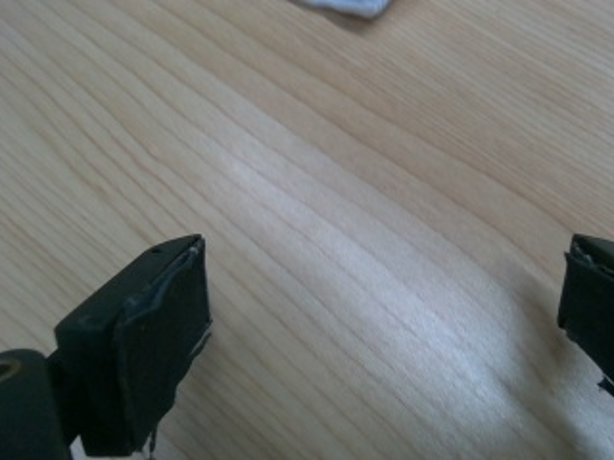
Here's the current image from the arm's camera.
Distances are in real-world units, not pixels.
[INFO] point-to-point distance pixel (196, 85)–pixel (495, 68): 10.3 centimeters.
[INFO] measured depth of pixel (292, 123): 13.7 centimeters.
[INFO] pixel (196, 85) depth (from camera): 14.9 centimeters.
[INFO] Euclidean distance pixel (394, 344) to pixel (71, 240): 9.8 centimeters.
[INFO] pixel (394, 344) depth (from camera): 10.4 centimeters.
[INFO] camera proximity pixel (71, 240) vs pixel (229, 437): Pixel (229, 437).
